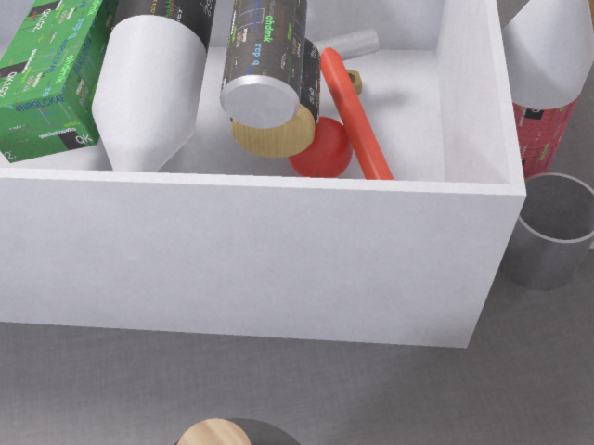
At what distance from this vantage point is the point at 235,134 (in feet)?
2.136

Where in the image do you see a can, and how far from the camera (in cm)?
(264,62), 55.0 cm

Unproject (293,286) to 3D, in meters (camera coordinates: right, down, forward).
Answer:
(-0.003, 0.051, 0.557)

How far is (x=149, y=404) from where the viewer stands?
59.9cm

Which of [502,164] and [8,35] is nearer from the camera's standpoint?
[502,164]

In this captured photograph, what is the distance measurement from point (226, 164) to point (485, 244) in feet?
1.124

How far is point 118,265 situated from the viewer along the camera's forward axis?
21.67 inches

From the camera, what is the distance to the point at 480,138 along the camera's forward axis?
556 mm

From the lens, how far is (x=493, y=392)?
59.9 cm

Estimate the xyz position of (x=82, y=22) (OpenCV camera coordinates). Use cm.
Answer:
(-19.5, -18.2, 62.5)

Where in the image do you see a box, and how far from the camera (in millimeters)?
[48, 81], 570 millimeters

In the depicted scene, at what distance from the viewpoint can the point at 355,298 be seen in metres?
0.567

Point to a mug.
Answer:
(561, 219)

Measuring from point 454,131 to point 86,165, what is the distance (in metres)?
0.392

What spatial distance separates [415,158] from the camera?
75.0cm

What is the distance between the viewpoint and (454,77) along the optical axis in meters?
0.701

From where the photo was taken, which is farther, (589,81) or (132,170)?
(589,81)

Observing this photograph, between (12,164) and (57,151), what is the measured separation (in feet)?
0.630

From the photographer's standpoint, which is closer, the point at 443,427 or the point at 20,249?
the point at 20,249

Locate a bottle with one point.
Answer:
(152, 81)

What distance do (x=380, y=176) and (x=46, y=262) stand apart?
306 mm
